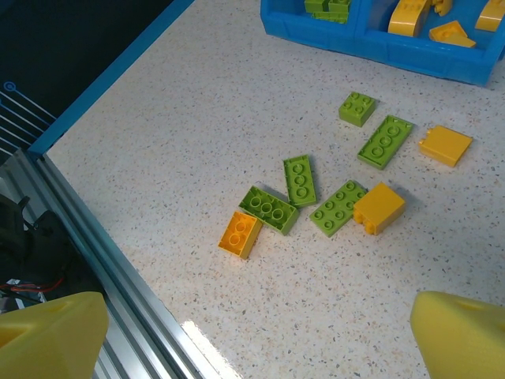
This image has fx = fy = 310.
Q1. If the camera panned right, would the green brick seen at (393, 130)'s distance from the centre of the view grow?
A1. No.

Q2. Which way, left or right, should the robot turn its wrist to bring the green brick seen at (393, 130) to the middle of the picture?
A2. Right.

